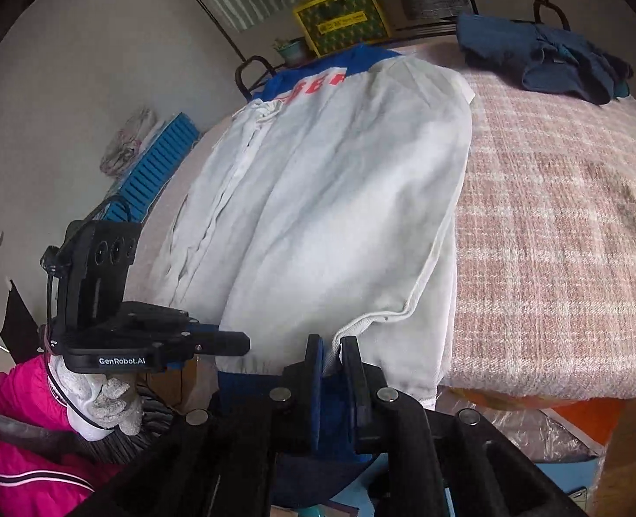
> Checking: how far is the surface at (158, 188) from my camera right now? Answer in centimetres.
I'd say 180.0 centimetres.
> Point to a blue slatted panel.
(159, 161)
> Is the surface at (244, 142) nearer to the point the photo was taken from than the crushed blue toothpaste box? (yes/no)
I can't spot any crushed blue toothpaste box.
